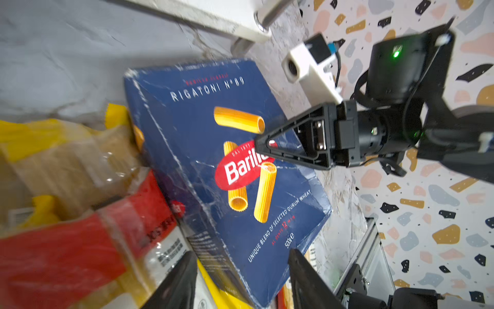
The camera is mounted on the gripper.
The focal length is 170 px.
**Question:** How far forward of the tool tip is the long dark-blue cardboard spaghetti box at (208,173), along the tool axis?
[1] 6 centimetres [2] 8 centimetres [3] 4 centimetres
**Answer:** 1

**Question:** hmm, the long dark-blue cardboard spaghetti box... left of my hand or right?
[1] left [2] right
**Answer:** 1

**Question:** vertical offset, wrist-cam image, gripper line to the long dark-blue cardboard spaghetti box
In cm, please. Roughly is fine.
**Answer:** up by 2 centimetres

